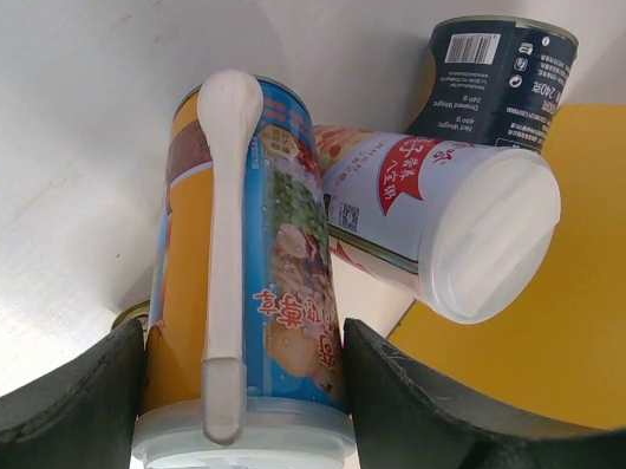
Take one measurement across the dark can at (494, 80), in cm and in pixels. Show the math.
Physical size ≈ 6.9 cm
Edges: (424, 70), (562, 90)
Apparent size = sqrt((562 - 424)^2 + (90 - 70)^2) = 139 px
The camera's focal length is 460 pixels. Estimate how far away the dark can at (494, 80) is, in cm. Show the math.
Depth = focal length * physical size / apparent size = 460 * 6.9 / 139 = 22.8 cm
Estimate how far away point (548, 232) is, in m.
0.177
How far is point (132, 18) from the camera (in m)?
0.198
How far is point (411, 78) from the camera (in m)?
0.276
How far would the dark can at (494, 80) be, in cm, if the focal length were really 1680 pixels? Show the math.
Depth = focal length * physical size / apparent size = 1680 * 6.9 / 139 = 83.4 cm
